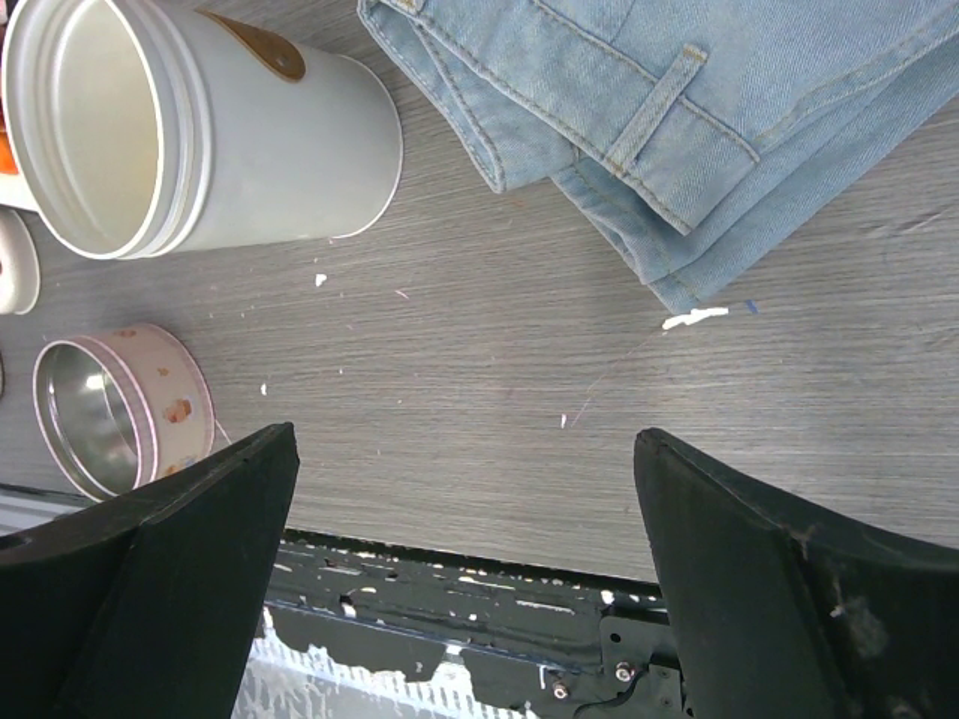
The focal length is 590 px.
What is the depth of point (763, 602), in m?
0.083
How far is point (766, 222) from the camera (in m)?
0.245
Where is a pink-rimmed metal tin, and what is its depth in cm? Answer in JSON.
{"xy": [128, 381], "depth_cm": 42.4}
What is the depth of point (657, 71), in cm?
24.8
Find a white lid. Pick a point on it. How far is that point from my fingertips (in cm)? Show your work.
Where the fingertips would meet: at (462, 437), depth ≈ 14.9 cm
White lid: at (21, 265), depth ≈ 53.2 cm
Forward = object depth − fingertip depth = 53.2 − 14.9 = 38.3 cm
Right of the fingertips ≈ -40.9 cm
Down from the fingertips ≈ -11.0 cm
Distance = √(forward² + right² + down²) = √(38.3² + (-40.9)² + (-11.0)²) = 57.1 cm
